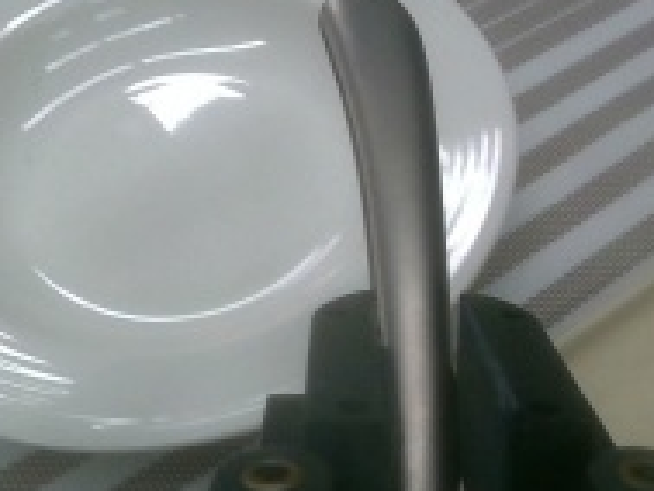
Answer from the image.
1. How far away from the viewer does the point at [271, 209] sit (inches)? Return JSON.
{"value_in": 9.8}
2. How far away from the viewer does the point at [39, 354] sit (inches)? Return JSON.
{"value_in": 7.8}
3. How far away from the viewer does the point at [586, 53] sit (inches)? Return JSON.
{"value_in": 11.6}
4. How far away from the viewer does the point at [205, 39] sit (inches)? Return JSON.
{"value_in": 11.1}
5. How far away from the viewer does the point at [157, 240] sit (inches)? Return JSON.
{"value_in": 9.5}
6. How far away from the viewer does the point at [371, 8] sit (inches)? Return JSON.
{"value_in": 4.5}
7. Camera distance of the point at [493, 350] (inches)? Return JSON.
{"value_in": 3.3}
